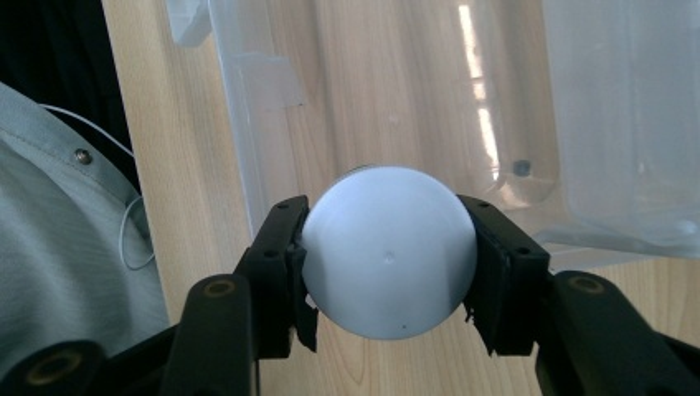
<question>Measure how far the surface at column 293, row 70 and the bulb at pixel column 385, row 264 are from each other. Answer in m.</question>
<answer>0.18 meters.</answer>
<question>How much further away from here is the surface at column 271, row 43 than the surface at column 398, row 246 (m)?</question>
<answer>0.14 meters.</answer>
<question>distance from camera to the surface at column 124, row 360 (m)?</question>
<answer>0.06 meters.</answer>
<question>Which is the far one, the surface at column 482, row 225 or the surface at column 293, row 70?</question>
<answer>The surface at column 293, row 70.</answer>
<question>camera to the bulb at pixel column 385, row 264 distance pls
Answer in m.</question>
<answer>0.08 meters.</answer>
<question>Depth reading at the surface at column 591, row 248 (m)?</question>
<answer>0.24 meters.</answer>
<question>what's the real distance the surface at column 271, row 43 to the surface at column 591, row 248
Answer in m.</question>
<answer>0.25 meters.</answer>
